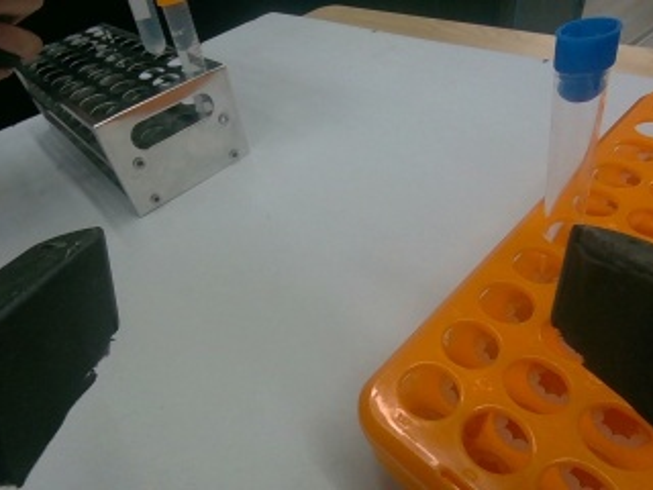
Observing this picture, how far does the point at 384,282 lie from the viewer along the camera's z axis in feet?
0.784

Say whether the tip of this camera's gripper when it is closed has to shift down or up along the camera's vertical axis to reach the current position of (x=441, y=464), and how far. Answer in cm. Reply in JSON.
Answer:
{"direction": "down", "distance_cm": 5.5}

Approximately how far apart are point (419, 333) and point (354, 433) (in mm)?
57

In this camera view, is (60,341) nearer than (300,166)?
Yes

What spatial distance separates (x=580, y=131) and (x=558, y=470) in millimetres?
102

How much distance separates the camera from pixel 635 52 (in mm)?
423

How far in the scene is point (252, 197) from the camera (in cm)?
31.2

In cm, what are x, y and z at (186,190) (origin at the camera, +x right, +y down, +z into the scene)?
(-10.6, -4.1, 32.9)

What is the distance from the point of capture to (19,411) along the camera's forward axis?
5.9 centimetres

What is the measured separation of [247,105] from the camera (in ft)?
1.372

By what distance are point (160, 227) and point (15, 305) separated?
0.254 metres

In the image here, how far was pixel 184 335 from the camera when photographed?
0.232m

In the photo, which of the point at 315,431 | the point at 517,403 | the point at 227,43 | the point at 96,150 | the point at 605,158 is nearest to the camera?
the point at 517,403

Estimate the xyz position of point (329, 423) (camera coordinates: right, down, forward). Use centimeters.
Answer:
(0.1, 7.5, 18.7)

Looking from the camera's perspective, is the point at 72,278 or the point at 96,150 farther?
the point at 96,150

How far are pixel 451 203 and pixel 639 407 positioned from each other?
21.1 centimetres

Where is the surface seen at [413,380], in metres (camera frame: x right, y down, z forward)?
(0.028, 0.044, 0.146)

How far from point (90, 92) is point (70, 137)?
8.4cm

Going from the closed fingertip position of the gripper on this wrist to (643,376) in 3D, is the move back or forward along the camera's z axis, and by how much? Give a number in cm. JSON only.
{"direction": "back", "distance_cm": 4.0}

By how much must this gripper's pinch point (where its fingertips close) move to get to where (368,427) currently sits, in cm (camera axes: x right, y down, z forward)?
(1.0, 5.0, 2.5)

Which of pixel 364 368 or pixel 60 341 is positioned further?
pixel 364 368

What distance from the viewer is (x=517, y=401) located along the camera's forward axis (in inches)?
5.37

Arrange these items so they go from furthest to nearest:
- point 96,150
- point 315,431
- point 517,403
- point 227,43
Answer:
point 227,43
point 96,150
point 315,431
point 517,403

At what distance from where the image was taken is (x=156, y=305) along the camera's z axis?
9.85 inches

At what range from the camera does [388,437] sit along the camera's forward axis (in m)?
0.133

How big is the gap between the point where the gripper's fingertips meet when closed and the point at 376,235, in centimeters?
15.6

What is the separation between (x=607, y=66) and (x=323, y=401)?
159 mm
